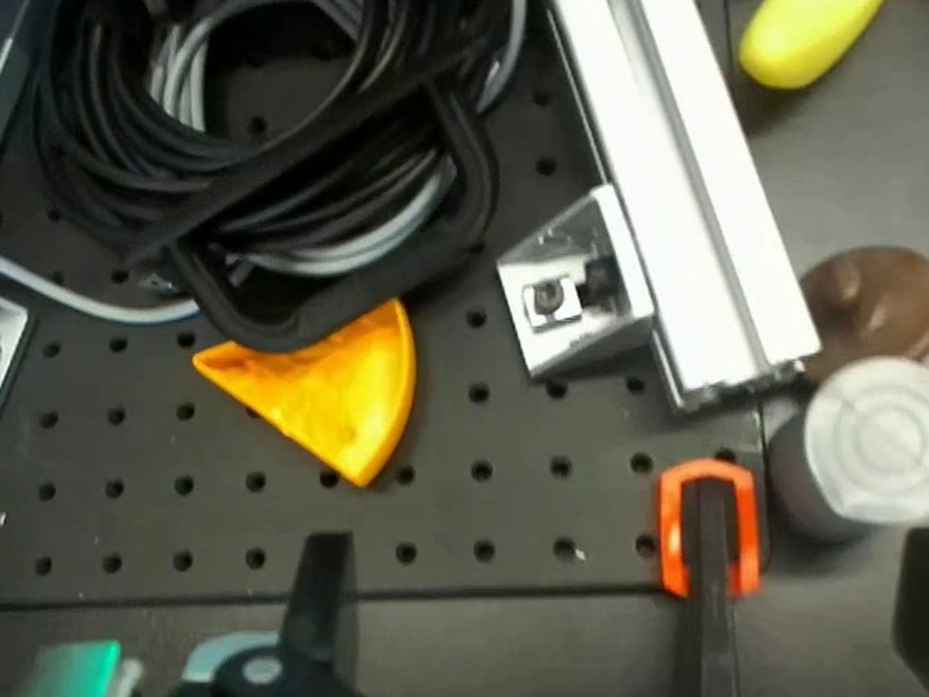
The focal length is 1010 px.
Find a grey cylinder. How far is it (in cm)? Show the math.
Location: (889, 442)
Edge pixels: (854, 363), (889, 527)
Span in the image = √((889 − 854)² + (527 − 363)²) = 168 px
Real span ≈ 4.3 cm
Depth = focal length × real span ÷ span in the image = 1010 × 4.3 ÷ 168 = 25.9 cm
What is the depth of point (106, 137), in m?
0.330
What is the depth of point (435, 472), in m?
0.325
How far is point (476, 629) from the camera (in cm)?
32.4
